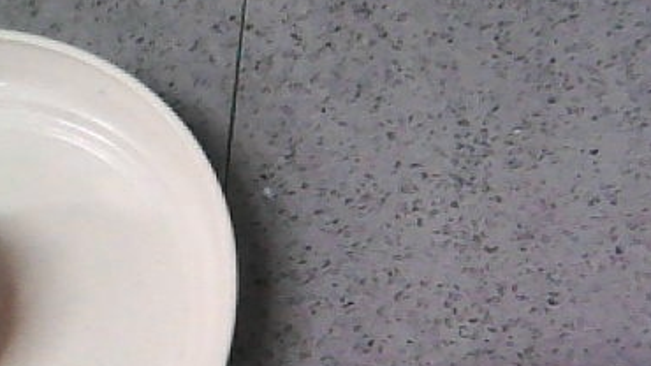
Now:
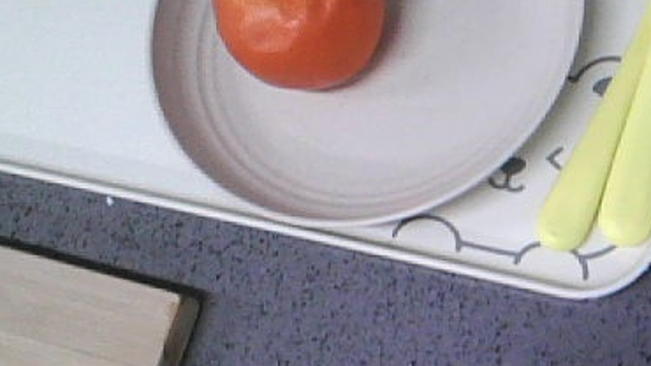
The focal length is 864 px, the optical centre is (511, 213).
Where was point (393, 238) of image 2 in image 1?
out of view
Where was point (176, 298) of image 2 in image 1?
out of view
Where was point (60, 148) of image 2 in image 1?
out of view
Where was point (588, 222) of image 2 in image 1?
out of view
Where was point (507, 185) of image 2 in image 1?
out of view
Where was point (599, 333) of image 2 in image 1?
out of view
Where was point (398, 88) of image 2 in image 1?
out of view
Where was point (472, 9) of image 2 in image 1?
out of view
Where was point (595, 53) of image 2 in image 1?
out of view
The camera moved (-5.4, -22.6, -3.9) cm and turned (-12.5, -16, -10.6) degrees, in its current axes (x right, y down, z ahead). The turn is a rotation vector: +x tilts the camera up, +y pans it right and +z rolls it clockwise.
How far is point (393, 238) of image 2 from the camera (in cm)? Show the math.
Same point in image 1: out of view, so can't triangulate
Estimated depth: about 37.6 cm
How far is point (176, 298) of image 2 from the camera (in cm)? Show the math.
Same point in image 1: out of view, so can't triangulate
Estimated depth: about 37.4 cm
